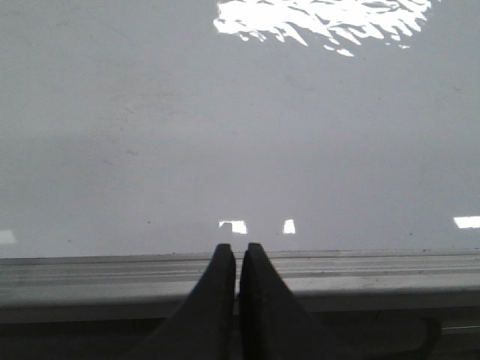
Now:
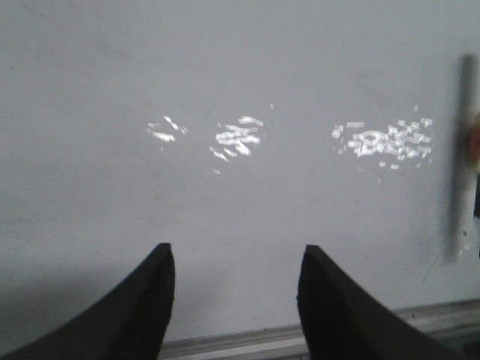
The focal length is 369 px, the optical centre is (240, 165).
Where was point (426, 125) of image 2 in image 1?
out of view
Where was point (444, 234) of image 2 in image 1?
out of view
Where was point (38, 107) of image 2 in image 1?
[172, 35]
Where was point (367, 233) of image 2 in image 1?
out of view
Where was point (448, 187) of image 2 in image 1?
out of view
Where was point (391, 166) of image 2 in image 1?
out of view
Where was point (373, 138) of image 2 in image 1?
out of view
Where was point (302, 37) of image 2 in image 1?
out of view
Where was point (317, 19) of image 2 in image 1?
out of view
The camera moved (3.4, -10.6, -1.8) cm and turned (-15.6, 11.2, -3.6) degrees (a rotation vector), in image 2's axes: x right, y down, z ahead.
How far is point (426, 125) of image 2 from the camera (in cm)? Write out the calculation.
In image 1: out of view, so can't triangulate
Depth ≈ 26.0 cm
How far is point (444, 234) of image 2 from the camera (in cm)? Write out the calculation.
In image 1: out of view, so can't triangulate
Depth ≈ 27.7 cm
